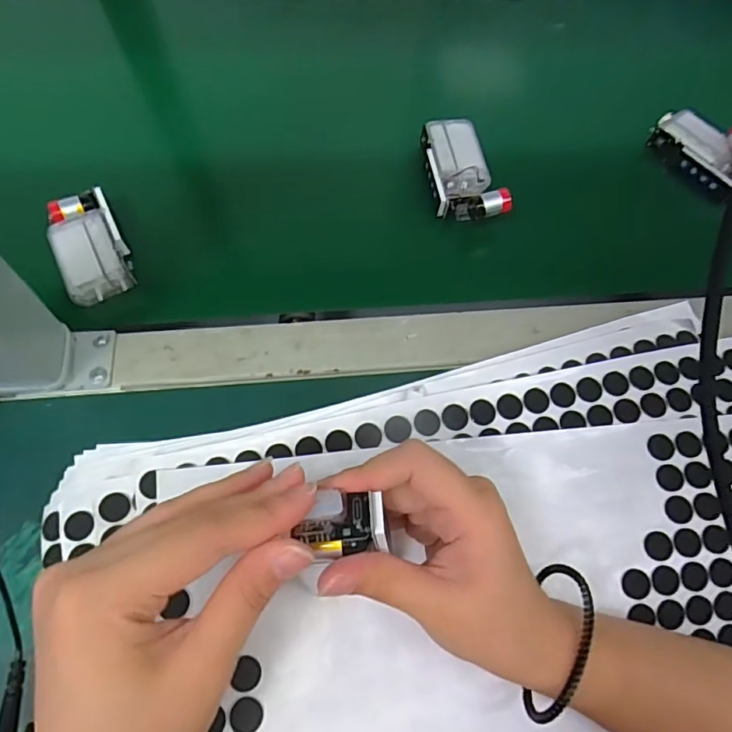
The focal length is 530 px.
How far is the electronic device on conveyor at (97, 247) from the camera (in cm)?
35.2
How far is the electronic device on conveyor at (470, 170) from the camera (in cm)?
39.2
